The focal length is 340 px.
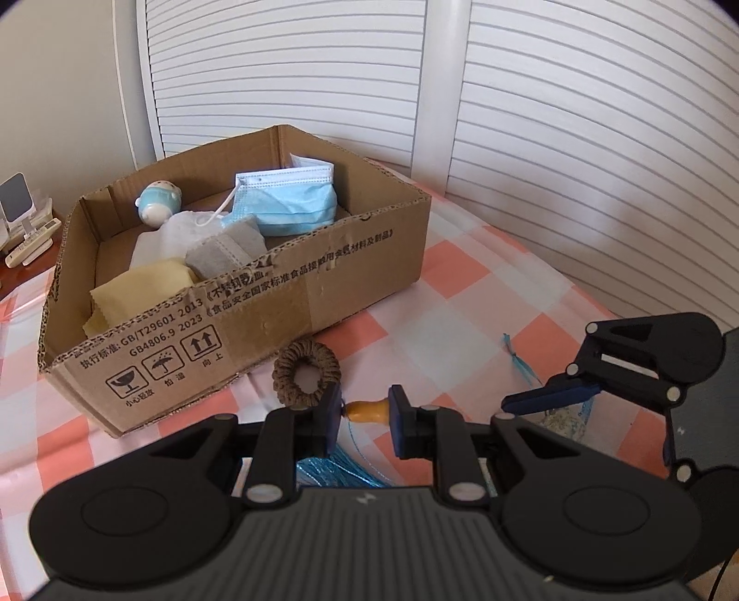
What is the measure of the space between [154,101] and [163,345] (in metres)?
0.850

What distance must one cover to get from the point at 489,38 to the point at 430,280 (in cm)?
28.1

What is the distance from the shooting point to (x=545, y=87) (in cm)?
27.2

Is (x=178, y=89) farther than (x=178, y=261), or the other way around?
(x=178, y=89)

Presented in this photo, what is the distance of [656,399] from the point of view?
114 mm

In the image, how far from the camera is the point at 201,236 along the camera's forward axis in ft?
0.863

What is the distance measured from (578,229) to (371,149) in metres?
0.314

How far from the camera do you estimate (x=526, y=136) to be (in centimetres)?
32.2

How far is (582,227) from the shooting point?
350 millimetres

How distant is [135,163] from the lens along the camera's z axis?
73.1 centimetres

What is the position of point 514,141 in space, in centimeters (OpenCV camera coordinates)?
(16.9, -19.3, 33.3)

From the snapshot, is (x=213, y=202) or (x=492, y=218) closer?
(x=213, y=202)

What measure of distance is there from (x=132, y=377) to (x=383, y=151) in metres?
0.444

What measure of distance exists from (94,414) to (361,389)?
16.3 centimetres

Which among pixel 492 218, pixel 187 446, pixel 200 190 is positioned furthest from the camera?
pixel 492 218

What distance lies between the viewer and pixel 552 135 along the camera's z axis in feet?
0.998

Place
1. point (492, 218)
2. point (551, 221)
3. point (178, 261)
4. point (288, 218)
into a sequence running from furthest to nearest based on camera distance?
point (492, 218) → point (551, 221) → point (288, 218) → point (178, 261)

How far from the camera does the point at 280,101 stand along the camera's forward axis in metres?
0.492

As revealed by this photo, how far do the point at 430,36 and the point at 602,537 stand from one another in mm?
431

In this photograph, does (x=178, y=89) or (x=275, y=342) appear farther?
(x=178, y=89)

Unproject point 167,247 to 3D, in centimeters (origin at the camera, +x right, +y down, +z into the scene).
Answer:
(-17.0, -5.4, 25.7)

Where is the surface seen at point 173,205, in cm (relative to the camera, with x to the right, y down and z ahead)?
(-18.7, -10.3, 28.6)

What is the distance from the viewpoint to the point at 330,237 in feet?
0.594
